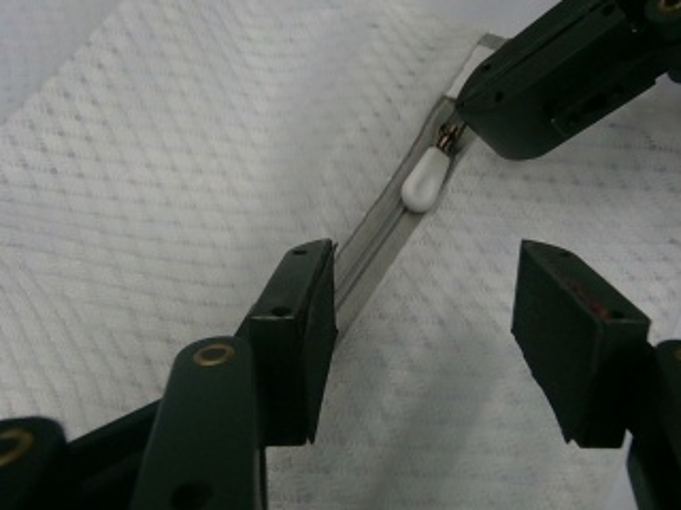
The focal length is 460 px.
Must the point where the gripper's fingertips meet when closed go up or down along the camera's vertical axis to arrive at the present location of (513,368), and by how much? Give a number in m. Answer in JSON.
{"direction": "down", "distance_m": 0.024}

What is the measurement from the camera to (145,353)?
12.9 centimetres

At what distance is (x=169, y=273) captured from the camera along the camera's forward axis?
0.454 ft

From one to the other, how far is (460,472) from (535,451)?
0.020 metres

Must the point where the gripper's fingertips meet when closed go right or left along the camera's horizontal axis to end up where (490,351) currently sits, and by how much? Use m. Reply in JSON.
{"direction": "right", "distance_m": 0.022}

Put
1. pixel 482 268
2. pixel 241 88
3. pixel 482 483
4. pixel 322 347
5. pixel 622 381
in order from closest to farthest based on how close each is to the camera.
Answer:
pixel 622 381, pixel 322 347, pixel 482 483, pixel 482 268, pixel 241 88

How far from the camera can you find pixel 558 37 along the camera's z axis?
3.98 inches

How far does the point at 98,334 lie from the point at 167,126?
0.069 meters

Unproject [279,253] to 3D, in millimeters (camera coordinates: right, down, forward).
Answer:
(-17, 0, 138)

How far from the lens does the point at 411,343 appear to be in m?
0.128

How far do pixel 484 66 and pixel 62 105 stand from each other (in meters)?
0.131

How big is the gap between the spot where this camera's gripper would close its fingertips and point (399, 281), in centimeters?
2.1

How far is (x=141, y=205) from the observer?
14.7 centimetres

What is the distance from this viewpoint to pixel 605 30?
0.299ft

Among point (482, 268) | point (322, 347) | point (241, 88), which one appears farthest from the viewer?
point (241, 88)

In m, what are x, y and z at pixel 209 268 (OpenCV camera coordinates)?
(-0.038, 0.004, 0.138)

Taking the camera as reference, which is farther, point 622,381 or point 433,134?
point 433,134

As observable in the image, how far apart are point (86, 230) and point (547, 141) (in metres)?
0.133

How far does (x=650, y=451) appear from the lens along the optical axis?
0.059m

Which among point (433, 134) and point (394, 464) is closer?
point (394, 464)

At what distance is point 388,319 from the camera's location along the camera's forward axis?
0.425 feet

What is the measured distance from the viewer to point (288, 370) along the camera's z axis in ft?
0.230

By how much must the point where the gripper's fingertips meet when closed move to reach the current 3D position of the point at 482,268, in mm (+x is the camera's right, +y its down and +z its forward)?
(23, -3, 23)

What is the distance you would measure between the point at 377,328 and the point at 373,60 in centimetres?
9.2

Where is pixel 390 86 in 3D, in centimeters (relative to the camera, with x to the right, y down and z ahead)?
(1.7, -5.7, 15.4)

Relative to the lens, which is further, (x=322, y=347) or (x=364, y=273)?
(x=364, y=273)

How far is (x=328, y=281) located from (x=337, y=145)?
0.070m
